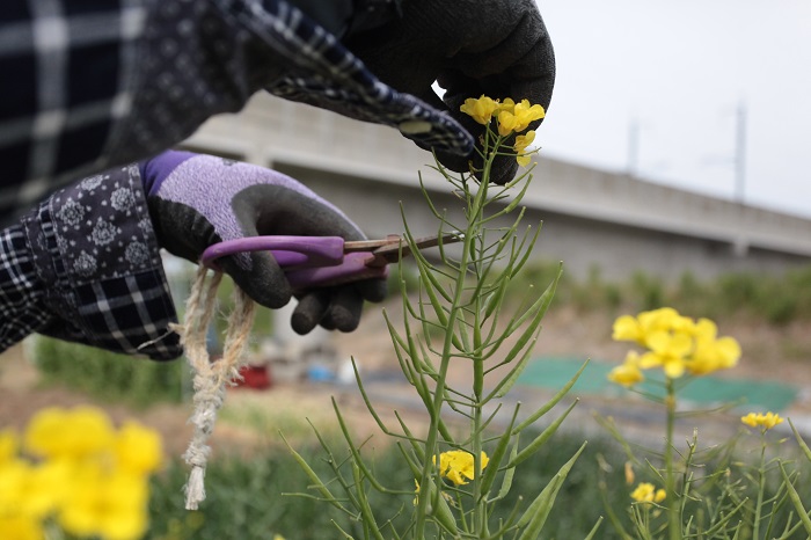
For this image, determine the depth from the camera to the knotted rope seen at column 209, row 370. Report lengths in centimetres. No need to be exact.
I'd say 65 cm.
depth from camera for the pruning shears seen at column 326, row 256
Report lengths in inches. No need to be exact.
About 28 in.
